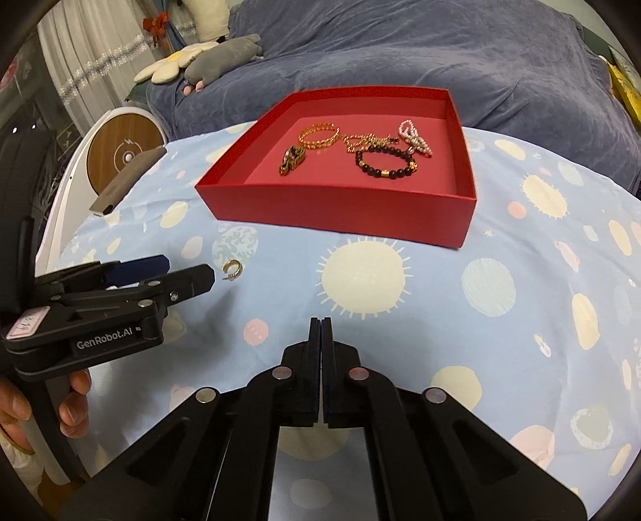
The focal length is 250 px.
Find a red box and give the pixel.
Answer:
(333,213)

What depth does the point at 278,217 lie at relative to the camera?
21.0cm

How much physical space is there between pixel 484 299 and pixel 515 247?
62 millimetres

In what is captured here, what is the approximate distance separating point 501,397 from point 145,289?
0.685ft

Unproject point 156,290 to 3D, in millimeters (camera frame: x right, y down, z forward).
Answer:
(-82, 15, 102)

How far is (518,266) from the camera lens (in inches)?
5.84

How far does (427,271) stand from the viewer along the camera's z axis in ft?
0.544

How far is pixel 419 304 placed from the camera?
0.505 ft

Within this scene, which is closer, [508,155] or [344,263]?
[344,263]

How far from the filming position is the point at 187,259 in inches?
8.80

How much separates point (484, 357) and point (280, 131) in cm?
35.8

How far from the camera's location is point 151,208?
0.304 m

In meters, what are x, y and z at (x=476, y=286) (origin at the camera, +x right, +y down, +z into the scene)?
(0.111, 0.019, 0.150)

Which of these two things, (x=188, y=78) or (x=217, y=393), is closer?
(x=217, y=393)

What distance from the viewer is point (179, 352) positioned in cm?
16.6

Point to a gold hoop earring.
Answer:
[233,269]

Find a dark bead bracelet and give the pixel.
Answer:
[387,162]

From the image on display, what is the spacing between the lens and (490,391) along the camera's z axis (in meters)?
0.109

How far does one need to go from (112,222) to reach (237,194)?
33.5cm

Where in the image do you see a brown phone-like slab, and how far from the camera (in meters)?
(128, 180), 0.392 meters

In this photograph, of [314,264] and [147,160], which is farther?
[147,160]
